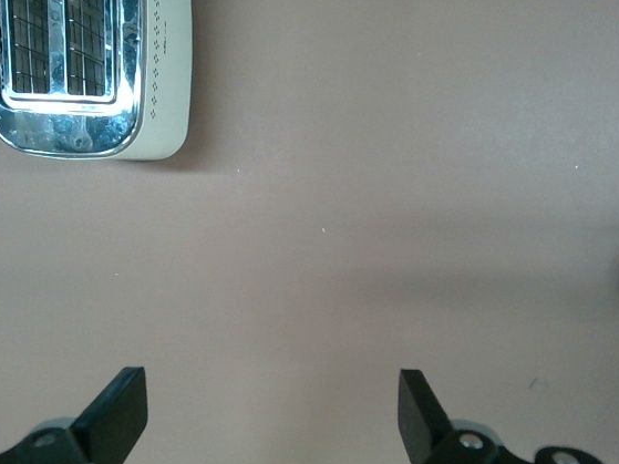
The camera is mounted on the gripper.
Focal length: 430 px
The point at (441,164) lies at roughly 570 mm from the camera.
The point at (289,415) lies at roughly 627 mm from the camera.
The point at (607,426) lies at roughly 628 mm from the camera.
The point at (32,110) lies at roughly 393 mm from the camera.
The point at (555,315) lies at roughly 602 mm from the camera.
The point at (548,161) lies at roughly 569 mm from the camera.
